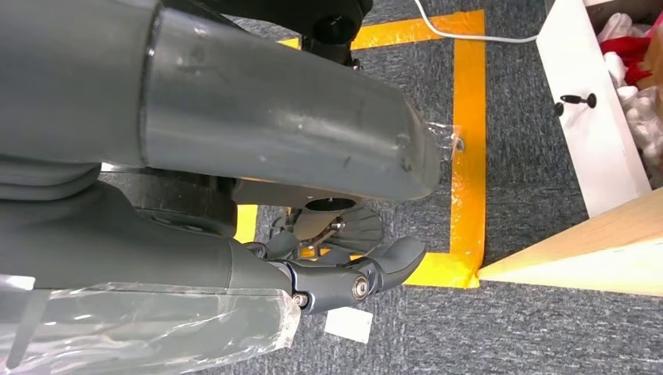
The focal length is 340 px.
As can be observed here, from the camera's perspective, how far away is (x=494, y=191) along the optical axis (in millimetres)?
616

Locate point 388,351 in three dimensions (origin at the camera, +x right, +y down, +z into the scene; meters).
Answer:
(0.104, 0.288, 0.602)

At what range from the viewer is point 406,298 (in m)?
0.616

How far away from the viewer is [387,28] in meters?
0.771

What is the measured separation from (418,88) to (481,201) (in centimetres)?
26.9

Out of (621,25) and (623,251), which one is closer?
(623,251)

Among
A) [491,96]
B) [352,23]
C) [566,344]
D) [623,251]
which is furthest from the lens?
[491,96]

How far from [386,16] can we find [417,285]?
60.5cm

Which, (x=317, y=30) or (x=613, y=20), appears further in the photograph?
(x=613, y=20)

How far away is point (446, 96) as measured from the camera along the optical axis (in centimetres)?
68.8

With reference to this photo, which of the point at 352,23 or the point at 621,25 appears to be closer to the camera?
the point at 352,23

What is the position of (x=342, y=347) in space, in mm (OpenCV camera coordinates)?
(22, 291, 629)

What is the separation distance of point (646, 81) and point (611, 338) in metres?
0.391

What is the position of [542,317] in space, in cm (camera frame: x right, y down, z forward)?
(34.5, 20.5, 54.3)

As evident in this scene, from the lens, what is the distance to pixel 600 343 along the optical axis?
0.513m

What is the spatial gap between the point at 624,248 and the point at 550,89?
2.100 ft

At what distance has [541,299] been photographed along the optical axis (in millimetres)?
551

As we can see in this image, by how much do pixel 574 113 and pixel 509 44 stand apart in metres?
0.206

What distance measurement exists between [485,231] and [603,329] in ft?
0.722

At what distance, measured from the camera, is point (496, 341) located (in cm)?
55.5

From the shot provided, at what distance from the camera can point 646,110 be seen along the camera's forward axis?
468 mm

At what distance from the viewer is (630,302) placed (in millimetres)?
514

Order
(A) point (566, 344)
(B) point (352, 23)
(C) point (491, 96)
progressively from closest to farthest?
(B) point (352, 23)
(A) point (566, 344)
(C) point (491, 96)
